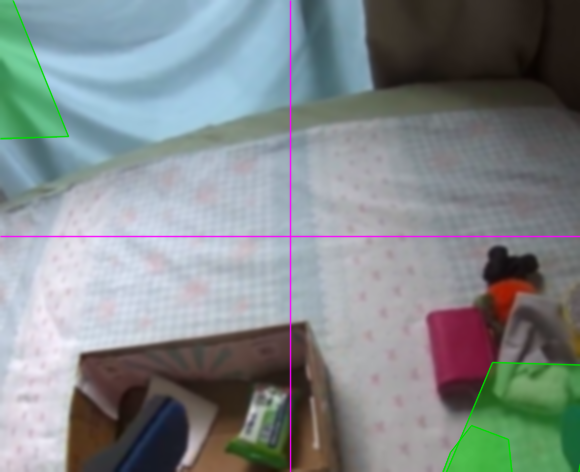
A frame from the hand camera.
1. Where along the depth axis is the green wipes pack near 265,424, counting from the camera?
Around 18.1 inches
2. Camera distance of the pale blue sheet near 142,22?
Around 38.3 inches
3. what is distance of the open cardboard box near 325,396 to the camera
Around 17.5 inches
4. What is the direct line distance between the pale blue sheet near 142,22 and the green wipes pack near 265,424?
Around 38.1 inches
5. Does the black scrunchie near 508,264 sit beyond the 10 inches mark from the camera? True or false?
True
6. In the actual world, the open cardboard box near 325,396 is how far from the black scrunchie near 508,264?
Around 11.1 inches
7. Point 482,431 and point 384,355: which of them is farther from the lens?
Point 384,355
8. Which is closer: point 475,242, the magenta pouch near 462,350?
The magenta pouch near 462,350
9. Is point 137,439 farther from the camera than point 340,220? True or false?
False
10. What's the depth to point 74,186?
Around 37.9 inches
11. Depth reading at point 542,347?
Around 18.2 inches
